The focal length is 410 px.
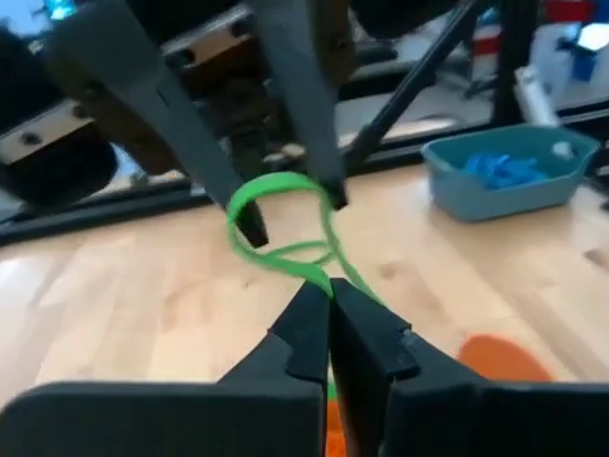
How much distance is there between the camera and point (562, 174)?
1.475ft

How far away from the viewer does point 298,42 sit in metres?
0.110

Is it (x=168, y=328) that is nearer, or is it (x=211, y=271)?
(x=168, y=328)

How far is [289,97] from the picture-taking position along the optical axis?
105 millimetres

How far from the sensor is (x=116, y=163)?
0.541 ft

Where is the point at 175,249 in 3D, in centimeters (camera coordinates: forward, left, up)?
(45.8, 14.6, -2.4)

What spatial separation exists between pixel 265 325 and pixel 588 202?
359mm

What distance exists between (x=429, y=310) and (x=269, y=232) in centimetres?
20.2

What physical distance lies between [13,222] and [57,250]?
0.358ft

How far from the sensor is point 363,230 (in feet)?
1.459

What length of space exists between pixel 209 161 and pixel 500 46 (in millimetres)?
553

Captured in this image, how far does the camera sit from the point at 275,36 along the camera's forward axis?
0.111 m

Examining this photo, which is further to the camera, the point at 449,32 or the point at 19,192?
the point at 449,32

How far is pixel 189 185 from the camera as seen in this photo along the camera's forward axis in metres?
0.567

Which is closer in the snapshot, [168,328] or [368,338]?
[368,338]

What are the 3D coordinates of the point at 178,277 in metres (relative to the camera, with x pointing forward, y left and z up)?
(0.410, 0.128, -0.049)

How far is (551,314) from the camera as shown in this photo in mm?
310

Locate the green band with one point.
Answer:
(289,234)
